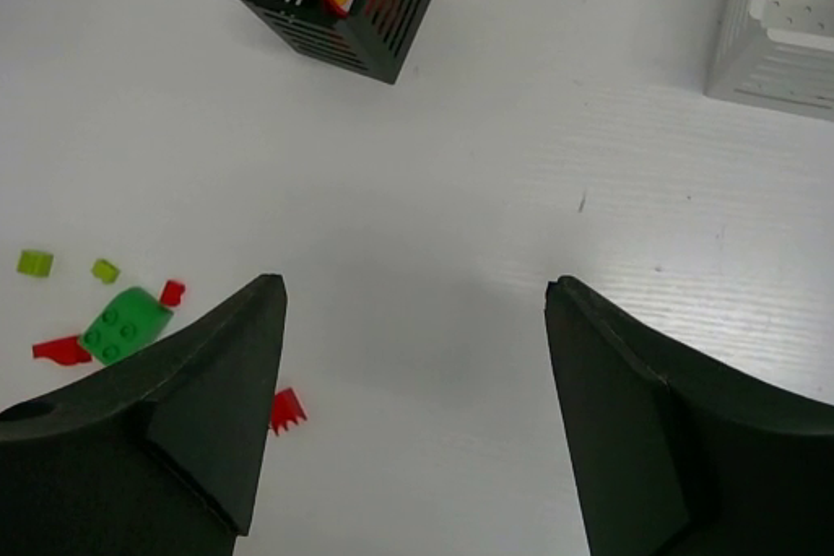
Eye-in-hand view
- Does the right half of the photo contain more or less of the green brick located at (134,317) than the left half?
= less
- To approach the green brick located at (134,317) from its side facing away from the gripper, should you come in from the left or right, in the camera's view?
= left
